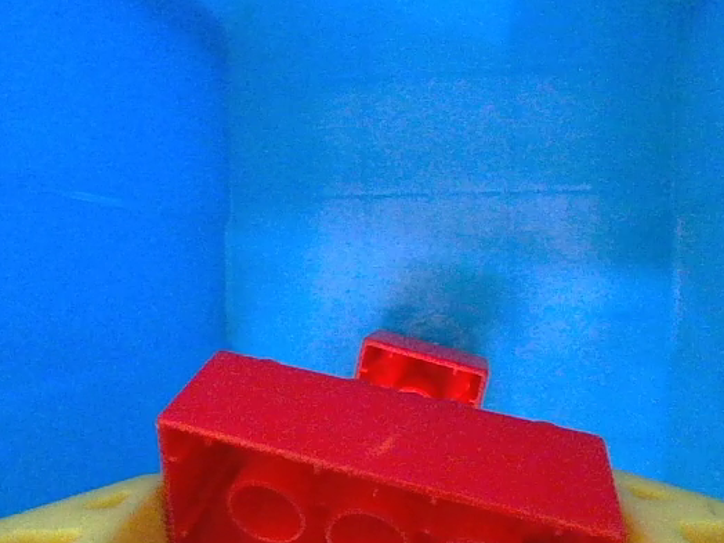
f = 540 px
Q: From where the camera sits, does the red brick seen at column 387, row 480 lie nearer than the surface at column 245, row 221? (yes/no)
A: Yes
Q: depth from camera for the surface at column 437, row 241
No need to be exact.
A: Depth: 15 cm.
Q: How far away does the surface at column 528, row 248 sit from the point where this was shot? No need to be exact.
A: The depth is 15 cm.
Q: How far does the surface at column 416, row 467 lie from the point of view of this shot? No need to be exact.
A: About 7 cm from the camera.
